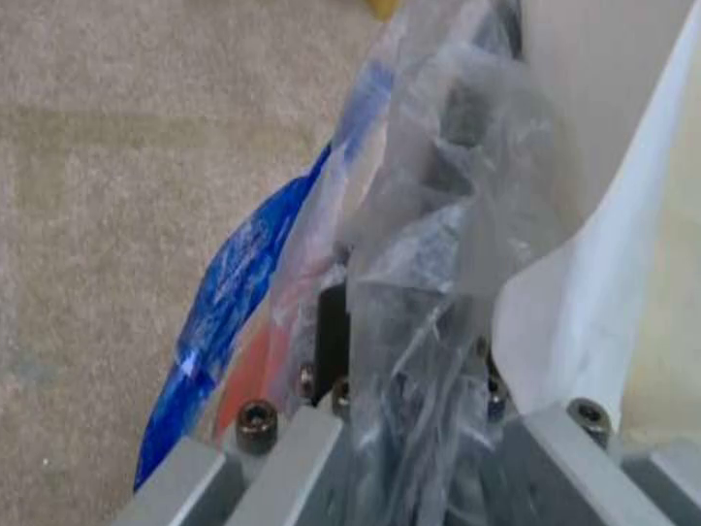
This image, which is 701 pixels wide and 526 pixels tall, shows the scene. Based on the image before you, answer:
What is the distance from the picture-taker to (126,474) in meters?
0.343

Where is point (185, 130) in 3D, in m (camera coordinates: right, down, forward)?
(-0.193, -0.116, 0.552)

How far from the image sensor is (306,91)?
27.00 inches

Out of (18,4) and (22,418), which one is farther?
(18,4)

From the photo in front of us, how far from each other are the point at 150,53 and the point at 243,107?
0.412 feet

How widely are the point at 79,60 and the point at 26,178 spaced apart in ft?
0.518

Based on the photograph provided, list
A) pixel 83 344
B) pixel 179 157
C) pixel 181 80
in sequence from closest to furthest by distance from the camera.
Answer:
pixel 83 344, pixel 179 157, pixel 181 80

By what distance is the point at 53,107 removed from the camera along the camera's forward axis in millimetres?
495

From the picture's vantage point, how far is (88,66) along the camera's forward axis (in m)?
0.545

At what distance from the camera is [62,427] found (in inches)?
13.49

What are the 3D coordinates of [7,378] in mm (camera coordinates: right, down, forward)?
(-257, 64, 346)

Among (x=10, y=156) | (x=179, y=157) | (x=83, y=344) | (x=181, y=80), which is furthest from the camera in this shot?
(x=181, y=80)

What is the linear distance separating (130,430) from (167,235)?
0.159 metres

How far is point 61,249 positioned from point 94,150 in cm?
10.6

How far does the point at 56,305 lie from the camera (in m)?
0.387

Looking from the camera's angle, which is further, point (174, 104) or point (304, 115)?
point (304, 115)

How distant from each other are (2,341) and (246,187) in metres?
0.262

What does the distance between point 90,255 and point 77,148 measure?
0.108 m

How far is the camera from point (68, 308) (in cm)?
39.0

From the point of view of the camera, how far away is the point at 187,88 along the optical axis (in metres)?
0.590

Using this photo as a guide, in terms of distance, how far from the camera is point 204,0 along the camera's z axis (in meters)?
0.709

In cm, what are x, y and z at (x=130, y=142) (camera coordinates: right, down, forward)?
(-23.9, -9.8, 51.0)
